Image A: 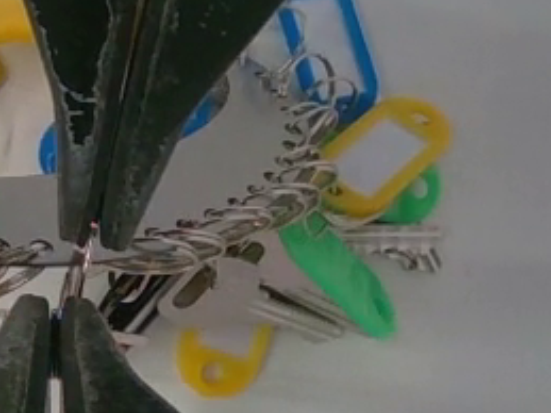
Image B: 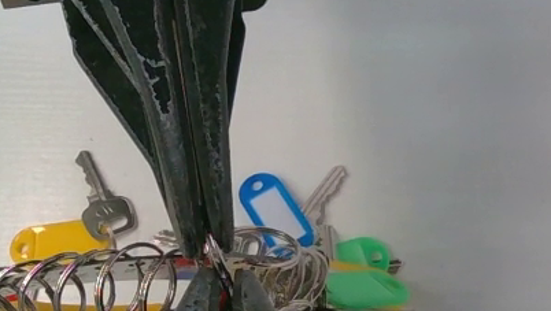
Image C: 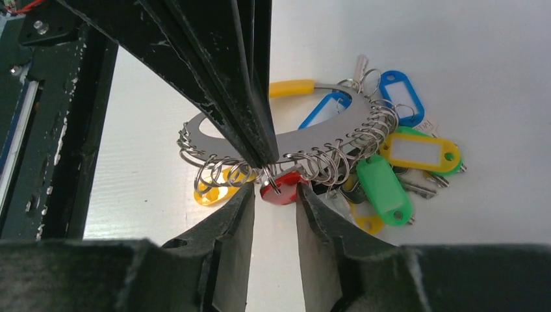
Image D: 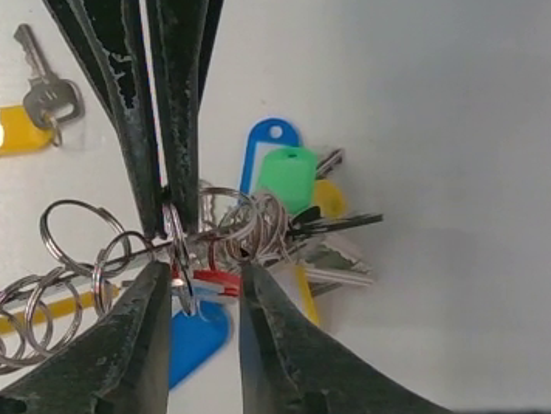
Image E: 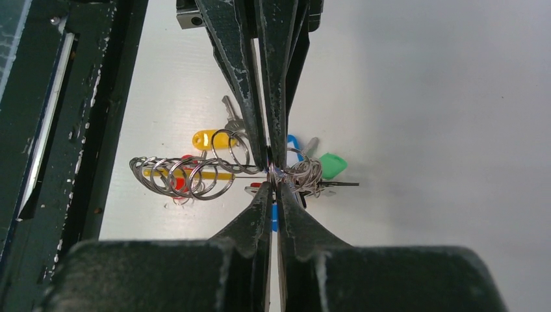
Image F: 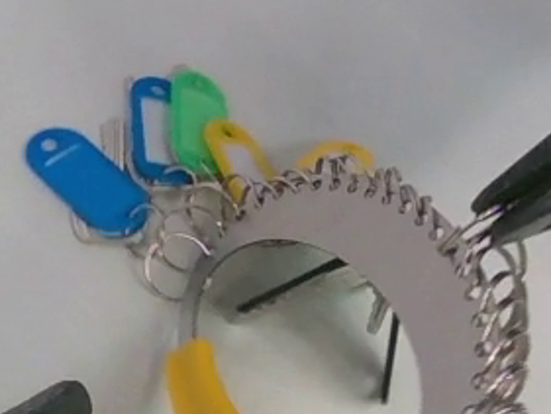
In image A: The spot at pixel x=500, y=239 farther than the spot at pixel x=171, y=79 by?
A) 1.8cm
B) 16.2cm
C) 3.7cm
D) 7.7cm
B)
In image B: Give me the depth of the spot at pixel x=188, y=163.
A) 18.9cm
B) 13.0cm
B)
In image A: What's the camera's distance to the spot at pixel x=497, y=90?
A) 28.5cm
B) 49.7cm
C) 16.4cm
A)
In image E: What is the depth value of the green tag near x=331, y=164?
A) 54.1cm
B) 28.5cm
B)
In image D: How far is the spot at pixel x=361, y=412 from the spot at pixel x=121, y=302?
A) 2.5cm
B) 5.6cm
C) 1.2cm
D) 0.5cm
B)
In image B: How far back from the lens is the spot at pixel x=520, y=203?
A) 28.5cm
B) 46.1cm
A)
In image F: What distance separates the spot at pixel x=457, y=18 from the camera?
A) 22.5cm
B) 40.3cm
B)
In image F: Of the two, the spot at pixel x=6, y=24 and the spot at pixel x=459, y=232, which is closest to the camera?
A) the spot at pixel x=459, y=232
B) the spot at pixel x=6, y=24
A)
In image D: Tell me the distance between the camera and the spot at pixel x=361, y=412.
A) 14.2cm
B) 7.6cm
B)
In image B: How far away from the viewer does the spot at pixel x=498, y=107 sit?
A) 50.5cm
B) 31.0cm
B)
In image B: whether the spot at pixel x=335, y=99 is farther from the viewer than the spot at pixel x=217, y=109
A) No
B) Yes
B)
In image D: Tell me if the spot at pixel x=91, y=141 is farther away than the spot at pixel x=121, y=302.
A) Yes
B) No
A)
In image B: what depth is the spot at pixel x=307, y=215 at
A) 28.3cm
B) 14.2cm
A)
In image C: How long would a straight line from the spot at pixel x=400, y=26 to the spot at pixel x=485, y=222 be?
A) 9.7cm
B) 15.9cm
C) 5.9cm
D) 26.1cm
B)
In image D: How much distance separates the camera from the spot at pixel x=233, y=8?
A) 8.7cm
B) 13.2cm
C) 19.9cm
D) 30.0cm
D)
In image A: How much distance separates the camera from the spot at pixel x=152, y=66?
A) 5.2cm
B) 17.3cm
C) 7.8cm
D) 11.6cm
D)
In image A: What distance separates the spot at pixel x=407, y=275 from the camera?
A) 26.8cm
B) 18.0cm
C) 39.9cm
A)
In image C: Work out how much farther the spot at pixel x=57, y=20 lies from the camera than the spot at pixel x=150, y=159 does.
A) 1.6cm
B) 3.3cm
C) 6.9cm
C)
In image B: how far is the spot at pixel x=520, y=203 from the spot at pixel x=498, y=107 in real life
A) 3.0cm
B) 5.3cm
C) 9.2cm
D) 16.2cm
B)
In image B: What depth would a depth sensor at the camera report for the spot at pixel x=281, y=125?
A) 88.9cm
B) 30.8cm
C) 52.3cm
B)
